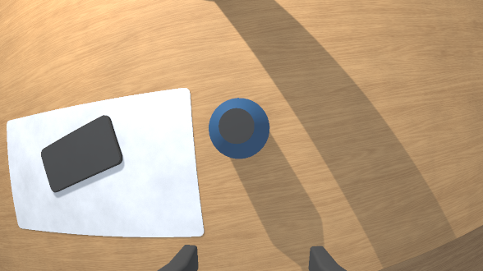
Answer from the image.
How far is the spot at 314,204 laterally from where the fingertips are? I need to move sideways to line up with the spot at 314,204, and the move is 8.1 cm to the right.
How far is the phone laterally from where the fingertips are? I need to move sideways to line up with the phone, and the move is 25.6 cm to the left.
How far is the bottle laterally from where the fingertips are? I need to move sideways to line up with the bottle, and the move is 1.2 cm to the left.
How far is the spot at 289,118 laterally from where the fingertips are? I need to move sideways to line up with the spot at 289,118, and the move is 4.6 cm to the right.
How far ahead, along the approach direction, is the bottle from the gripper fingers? Measured along the approach axis, the fingertips are short of the bottle by 10.7 cm.
